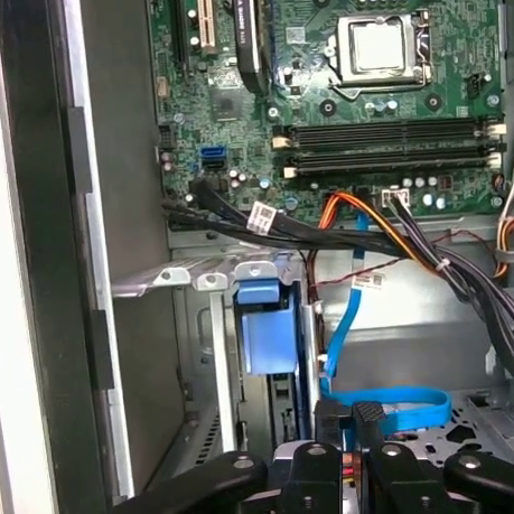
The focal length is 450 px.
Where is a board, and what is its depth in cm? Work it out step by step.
Location: (206, 110)
Edges: (156, 99), (501, 99)
Apparent size = 501 - 156 = 345 px
Real size ≈ 24.5 cm
Distance from the camera = focal length * real size / apparent size = 450 * 24.5 / 345 = 32.0 cm
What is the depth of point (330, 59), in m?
0.311
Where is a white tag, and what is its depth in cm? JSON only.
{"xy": [261, 216], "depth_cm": 24.8}
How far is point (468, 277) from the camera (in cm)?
27.1
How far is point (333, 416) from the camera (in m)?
0.150
